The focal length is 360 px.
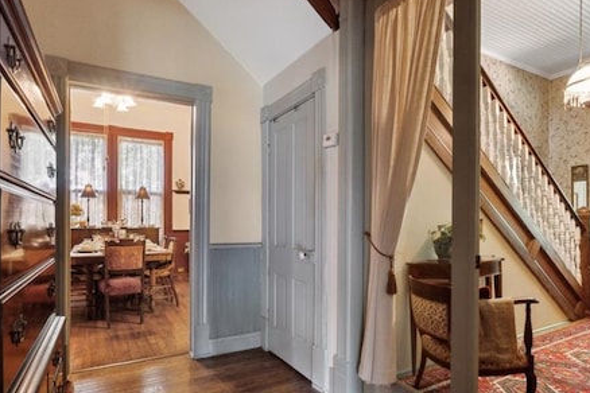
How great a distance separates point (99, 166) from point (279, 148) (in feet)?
17.7

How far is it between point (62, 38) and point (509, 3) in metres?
4.81

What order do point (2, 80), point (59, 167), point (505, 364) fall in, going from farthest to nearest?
point (59, 167), point (505, 364), point (2, 80)

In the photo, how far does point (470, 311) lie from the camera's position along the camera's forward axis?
161 centimetres

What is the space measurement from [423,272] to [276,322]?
1.38 metres

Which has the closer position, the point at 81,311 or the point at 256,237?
the point at 256,237

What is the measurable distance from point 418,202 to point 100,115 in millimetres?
6601

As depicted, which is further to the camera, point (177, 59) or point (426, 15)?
point (177, 59)

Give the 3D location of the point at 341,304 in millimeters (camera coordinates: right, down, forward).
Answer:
(307, 714, 2320)

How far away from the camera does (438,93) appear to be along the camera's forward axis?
284cm

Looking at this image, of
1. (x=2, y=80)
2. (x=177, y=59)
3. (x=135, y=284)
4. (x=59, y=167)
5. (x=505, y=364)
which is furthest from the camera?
(x=135, y=284)

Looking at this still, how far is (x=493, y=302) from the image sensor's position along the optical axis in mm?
2101

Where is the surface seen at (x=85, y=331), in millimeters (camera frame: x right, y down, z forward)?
(-2246, 1468, 3880)

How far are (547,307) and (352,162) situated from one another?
10.2ft

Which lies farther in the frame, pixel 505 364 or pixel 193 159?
pixel 193 159

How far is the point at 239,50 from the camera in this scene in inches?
136

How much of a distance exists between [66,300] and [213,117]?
1.92 meters

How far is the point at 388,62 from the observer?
87.3 inches

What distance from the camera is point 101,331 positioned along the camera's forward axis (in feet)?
12.7

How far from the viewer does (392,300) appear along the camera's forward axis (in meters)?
2.15

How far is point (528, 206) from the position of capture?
150 inches

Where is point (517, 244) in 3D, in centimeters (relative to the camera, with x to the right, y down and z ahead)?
(215, 47, 342)

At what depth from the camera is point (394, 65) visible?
2.18 m
